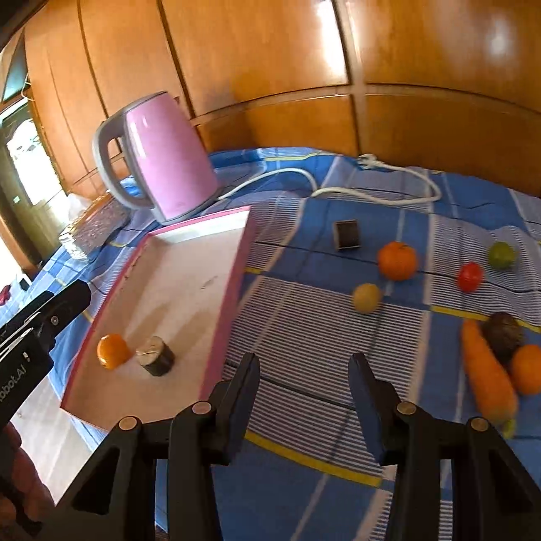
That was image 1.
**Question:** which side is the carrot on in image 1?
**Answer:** right

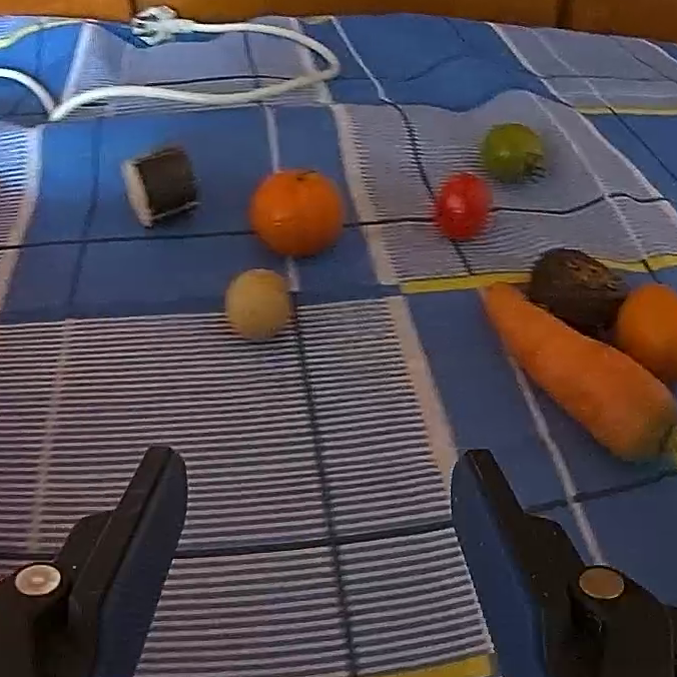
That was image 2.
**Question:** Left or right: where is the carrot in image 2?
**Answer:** right

